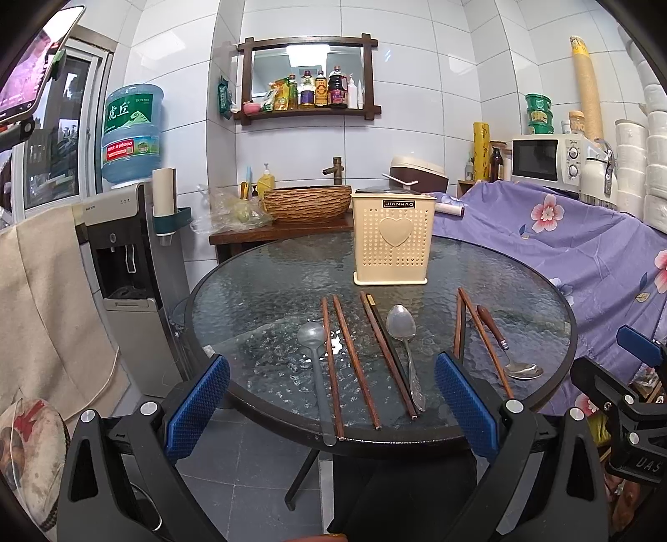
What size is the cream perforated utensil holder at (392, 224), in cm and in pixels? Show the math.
Real size ≈ 13.3 cm
Edge pixels: (354, 239), (431, 238)
Apparent size = √((431 − 354)² + (239 − 238)²) = 77 px
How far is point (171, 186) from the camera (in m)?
0.705
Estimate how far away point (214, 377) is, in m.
0.093
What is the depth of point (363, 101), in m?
1.122
